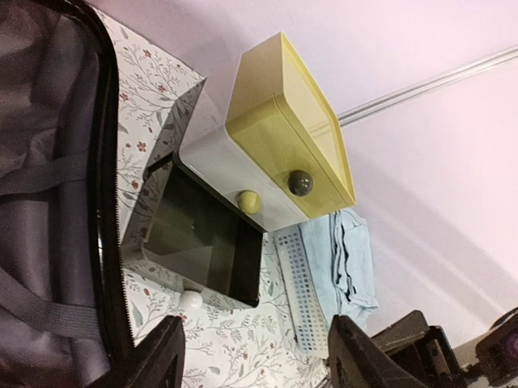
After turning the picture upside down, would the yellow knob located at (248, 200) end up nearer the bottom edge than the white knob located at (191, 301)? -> yes
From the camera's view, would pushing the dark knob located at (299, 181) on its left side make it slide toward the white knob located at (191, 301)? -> no
